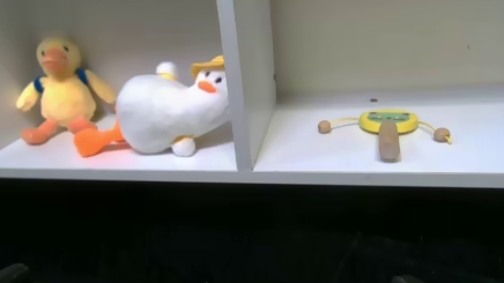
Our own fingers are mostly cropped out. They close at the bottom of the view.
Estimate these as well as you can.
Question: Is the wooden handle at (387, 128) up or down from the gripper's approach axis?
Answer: Down.

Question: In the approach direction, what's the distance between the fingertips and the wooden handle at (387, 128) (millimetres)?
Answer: 238 millimeters.

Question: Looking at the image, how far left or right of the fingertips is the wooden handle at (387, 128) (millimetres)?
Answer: 148 millimeters right.

